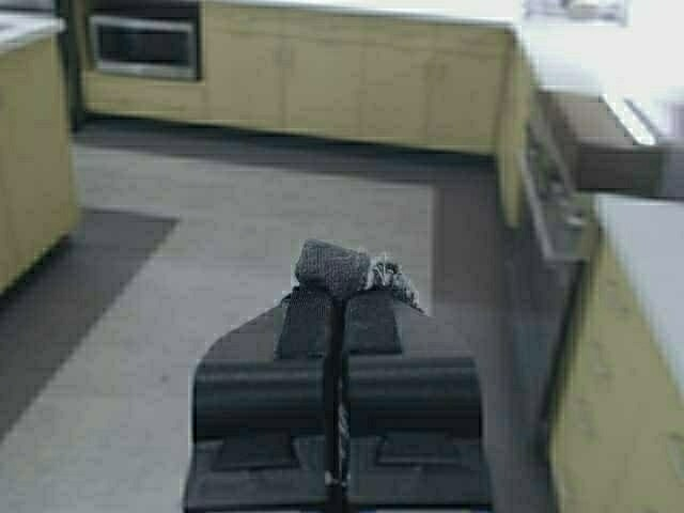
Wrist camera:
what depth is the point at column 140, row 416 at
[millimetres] 1825
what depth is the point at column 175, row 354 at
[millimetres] 2053
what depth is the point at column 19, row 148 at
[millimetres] 2144
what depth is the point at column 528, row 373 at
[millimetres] 1862
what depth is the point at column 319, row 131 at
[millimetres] 3490
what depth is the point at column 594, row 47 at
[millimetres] 2804
